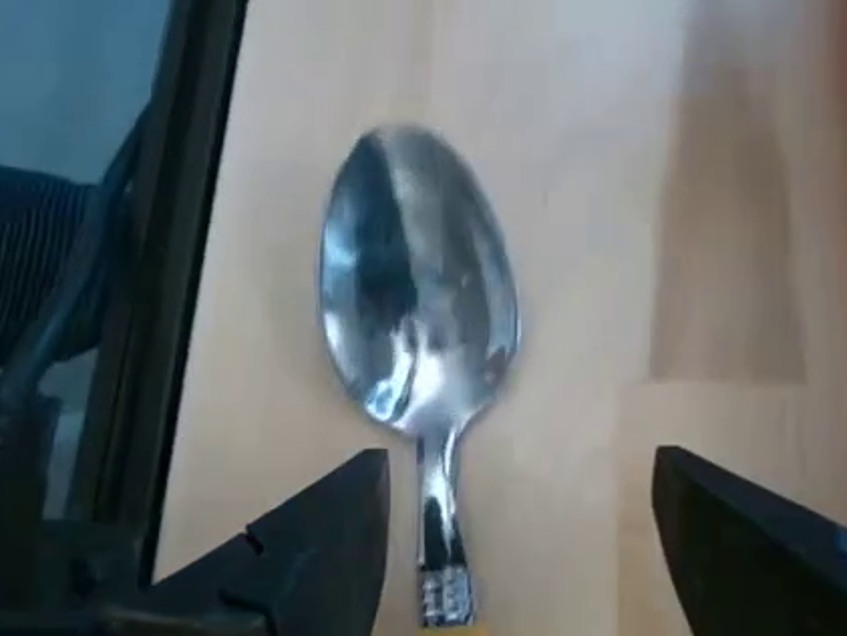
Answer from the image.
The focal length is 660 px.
The distance between the lens and the spoon is 5.3 inches.
Along its own axes, the gripper should go toward the spoon by 0.8 inches left and 0.7 inches up.
